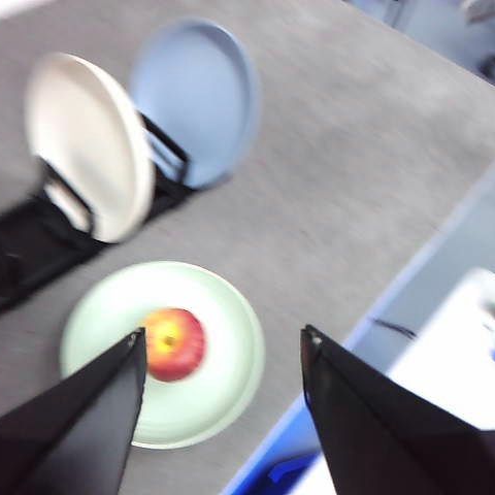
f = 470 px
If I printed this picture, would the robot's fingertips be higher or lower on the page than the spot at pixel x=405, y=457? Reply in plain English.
In the picture, the robot's fingertips appear higher than the spot at pixel x=405, y=457.

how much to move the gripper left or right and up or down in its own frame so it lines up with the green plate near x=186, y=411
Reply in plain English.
In the gripper's own frame, pointing the fingers straight at the green plate near x=186, y=411 calls for a shift of 38mm to the left and 246mm down.

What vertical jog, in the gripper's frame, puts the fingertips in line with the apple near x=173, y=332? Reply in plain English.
The TCP, moving up or down in the gripper frame to center on the apple near x=173, y=332, needs to go 162mm down.

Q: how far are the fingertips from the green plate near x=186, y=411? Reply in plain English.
Measured at the fingertips, my distance to the green plate near x=186, y=411 is 364mm.

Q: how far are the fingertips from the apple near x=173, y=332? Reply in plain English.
Measured at the fingertips, my distance to the apple near x=173, y=332 is 325mm.

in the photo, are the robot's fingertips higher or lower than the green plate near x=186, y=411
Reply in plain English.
The robot's fingertips are higher in the photo.

